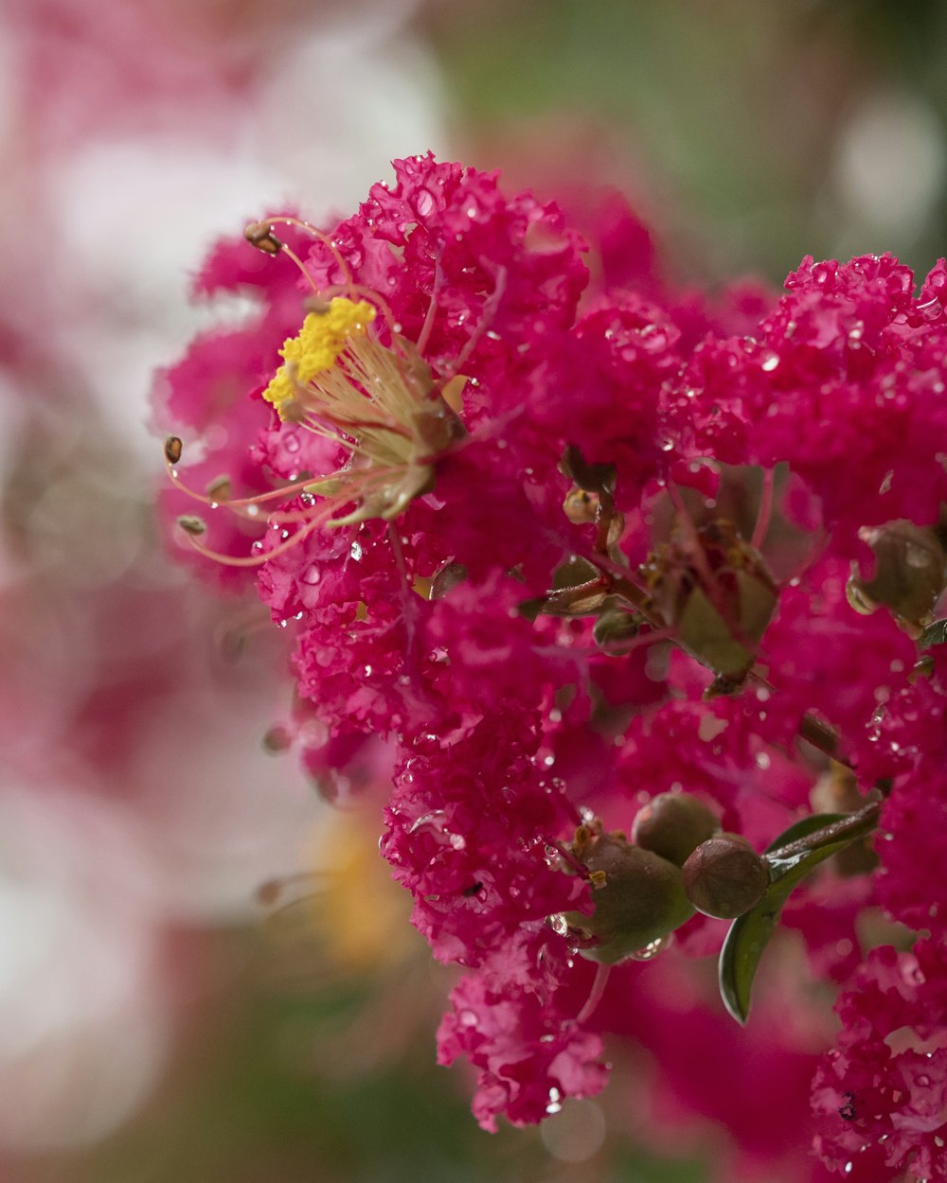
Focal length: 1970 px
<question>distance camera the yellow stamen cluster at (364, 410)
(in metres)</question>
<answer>0.135 metres</answer>
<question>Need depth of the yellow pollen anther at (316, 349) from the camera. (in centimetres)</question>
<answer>13.5 centimetres</answer>
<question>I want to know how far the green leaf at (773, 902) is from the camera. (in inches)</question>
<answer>5.4 inches</answer>
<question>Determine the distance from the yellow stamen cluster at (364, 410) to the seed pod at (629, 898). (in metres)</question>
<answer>0.039 metres</answer>
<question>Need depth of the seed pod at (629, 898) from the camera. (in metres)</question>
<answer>0.137 metres</answer>
